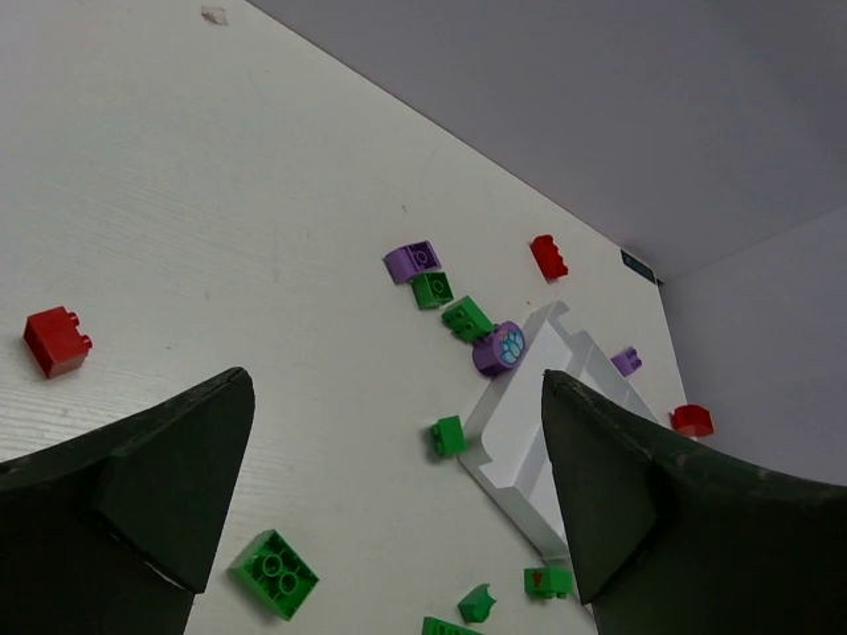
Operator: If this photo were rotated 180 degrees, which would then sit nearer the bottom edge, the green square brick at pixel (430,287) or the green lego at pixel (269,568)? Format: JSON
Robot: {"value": "the green square brick"}
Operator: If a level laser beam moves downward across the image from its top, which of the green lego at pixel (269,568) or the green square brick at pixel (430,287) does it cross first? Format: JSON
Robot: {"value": "the green square brick"}
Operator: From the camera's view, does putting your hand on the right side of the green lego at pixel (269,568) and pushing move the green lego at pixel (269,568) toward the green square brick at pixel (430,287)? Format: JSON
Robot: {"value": "no"}
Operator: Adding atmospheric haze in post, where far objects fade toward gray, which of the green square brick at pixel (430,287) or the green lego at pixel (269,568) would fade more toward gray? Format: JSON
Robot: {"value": "the green square brick"}
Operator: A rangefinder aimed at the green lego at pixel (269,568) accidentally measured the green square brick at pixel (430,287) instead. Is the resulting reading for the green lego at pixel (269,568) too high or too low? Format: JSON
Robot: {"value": "too high"}
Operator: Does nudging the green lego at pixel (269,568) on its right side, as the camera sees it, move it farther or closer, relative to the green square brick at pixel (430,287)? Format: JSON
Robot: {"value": "farther"}
